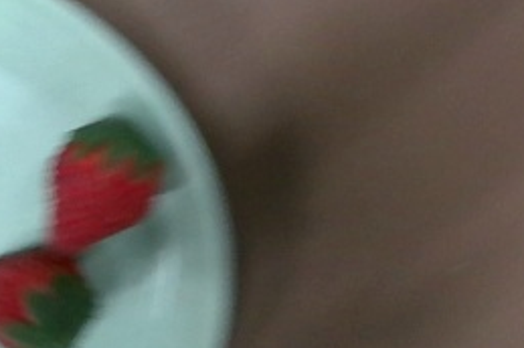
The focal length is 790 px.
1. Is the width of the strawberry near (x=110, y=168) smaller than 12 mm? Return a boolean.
false
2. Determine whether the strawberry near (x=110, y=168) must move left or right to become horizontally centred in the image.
right
